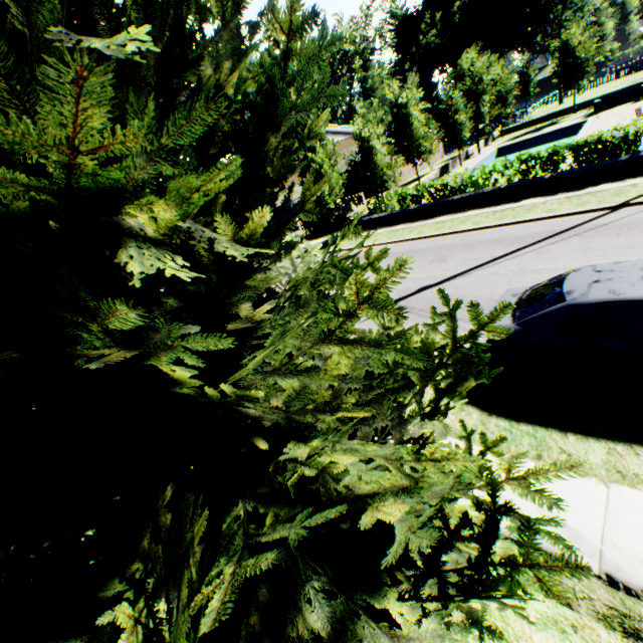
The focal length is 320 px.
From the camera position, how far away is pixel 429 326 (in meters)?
2.40

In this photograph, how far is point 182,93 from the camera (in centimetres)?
188

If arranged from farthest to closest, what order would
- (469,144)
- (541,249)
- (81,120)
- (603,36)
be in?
(603,36) > (469,144) > (541,249) > (81,120)

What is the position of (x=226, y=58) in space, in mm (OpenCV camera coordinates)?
(-575, -1590, 1946)

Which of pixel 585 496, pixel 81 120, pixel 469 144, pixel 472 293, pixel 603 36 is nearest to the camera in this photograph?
pixel 81 120

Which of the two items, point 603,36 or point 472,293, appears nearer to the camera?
point 472,293

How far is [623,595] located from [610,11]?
111 meters

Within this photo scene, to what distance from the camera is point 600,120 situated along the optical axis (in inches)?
1024

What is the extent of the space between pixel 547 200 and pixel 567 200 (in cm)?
95

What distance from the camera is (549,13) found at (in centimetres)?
4647

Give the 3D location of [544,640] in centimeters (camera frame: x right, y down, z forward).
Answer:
(207, 297, 300)

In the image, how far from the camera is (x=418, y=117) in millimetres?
22516

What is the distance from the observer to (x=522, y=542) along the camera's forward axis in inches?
58.9

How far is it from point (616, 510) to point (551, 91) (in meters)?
99.5

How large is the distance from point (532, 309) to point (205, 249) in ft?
17.8

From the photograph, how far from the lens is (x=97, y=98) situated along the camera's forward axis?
0.67 m

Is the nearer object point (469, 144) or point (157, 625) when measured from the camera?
point (157, 625)

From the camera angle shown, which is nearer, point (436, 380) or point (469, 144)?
point (436, 380)

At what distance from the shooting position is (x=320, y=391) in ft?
7.25

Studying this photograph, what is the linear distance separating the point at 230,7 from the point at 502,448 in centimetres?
562

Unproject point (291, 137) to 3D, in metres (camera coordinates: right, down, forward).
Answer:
(-0.14, -0.84, 1.46)

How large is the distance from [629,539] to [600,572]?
0.51 metres

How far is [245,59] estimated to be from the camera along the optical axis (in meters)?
2.05
